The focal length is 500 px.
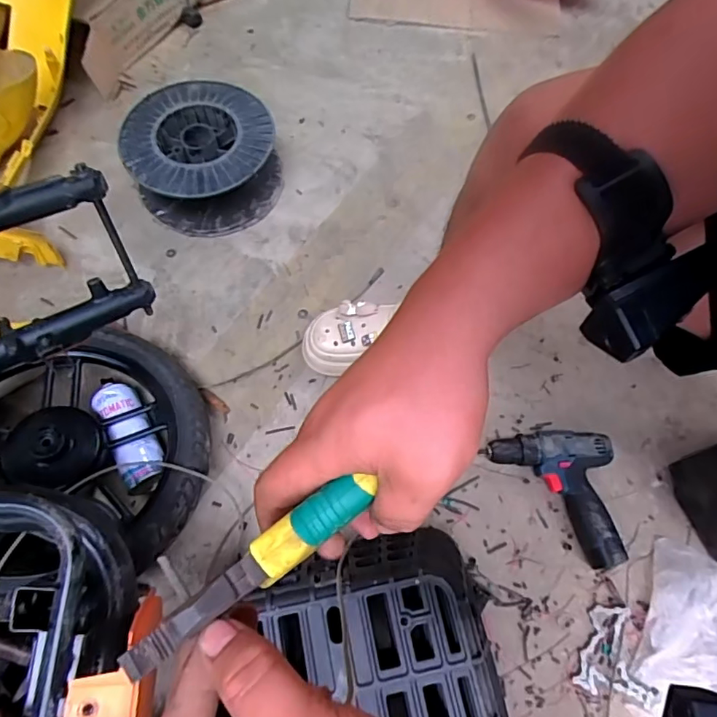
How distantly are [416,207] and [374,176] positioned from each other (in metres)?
0.114

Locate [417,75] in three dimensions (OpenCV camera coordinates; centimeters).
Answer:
(14.5, -69.1, 123.2)

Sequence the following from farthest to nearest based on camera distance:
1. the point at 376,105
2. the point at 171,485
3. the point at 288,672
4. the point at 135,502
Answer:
the point at 376,105
the point at 135,502
the point at 171,485
the point at 288,672

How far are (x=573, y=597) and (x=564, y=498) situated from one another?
14.0 cm

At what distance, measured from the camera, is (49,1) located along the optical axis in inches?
38.64

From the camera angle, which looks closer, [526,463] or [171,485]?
[171,485]

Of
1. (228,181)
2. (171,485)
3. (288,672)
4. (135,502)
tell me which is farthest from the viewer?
(228,181)

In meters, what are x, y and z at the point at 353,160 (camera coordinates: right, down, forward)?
(-0.012, -0.417, 1.065)

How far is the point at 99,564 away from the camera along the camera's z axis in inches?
18.74

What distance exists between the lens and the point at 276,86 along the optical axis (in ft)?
3.742

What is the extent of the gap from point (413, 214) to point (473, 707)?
0.818 meters

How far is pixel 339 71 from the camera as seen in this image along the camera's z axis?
3.975ft

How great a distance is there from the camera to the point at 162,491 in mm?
664

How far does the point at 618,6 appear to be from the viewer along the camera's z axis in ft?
4.885

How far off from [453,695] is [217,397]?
1.716 ft

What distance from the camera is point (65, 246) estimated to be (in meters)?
0.949

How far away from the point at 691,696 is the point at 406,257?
0.819m

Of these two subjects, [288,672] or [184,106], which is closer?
[288,672]

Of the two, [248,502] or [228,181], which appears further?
[228,181]

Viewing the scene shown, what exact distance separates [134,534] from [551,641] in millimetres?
578

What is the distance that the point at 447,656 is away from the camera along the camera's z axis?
1.610 ft

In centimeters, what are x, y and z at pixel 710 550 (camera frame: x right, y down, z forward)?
(52.3, 28.5, 74.9)

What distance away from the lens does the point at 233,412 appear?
2.647 ft
